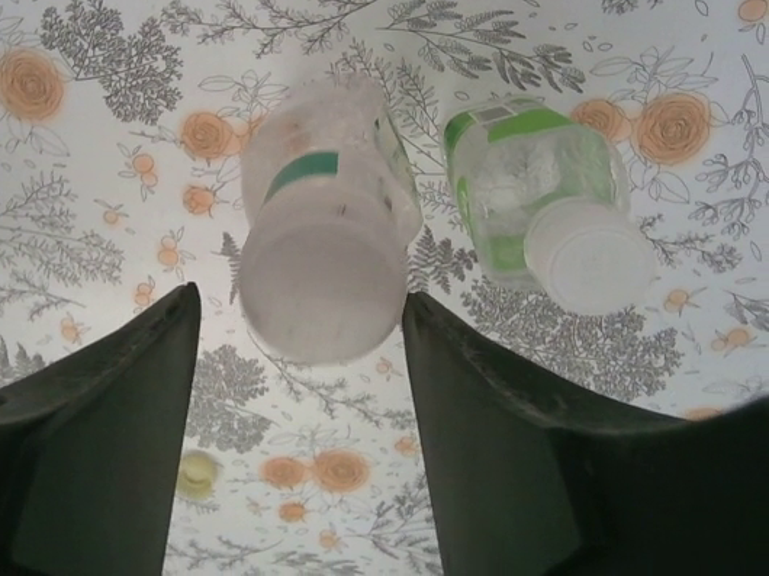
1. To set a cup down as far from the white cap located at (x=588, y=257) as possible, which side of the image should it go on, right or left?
Left
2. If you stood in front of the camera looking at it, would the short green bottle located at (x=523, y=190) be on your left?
Yes
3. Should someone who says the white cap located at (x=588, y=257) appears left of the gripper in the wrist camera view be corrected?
Yes
